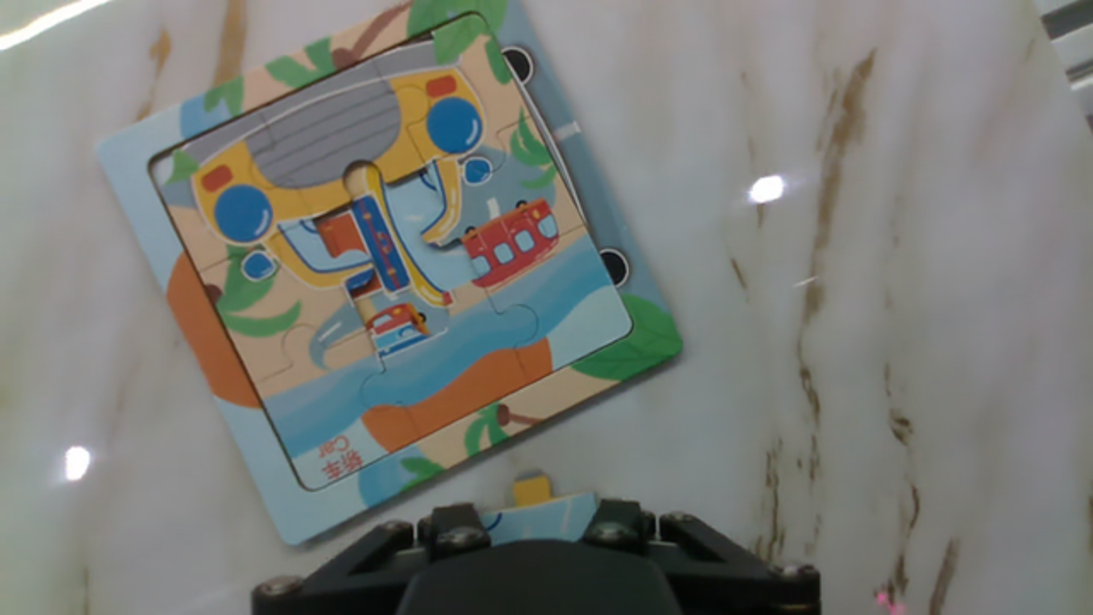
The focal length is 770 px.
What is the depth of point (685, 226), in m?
0.266
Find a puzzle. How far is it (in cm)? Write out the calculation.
Position in the image: (400, 270)
Endpoints: (192, 346), (590, 154)
Apparent size = sqrt((590 - 192)^2 + (346 - 154)^2) = 442 px
Actual size ≈ 14.6 cm
Distance from the camera = focal length * actual size / apparent size = 770 * 14.6 / 442 = 25.4 cm
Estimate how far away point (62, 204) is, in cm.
25.4
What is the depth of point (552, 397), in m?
0.258
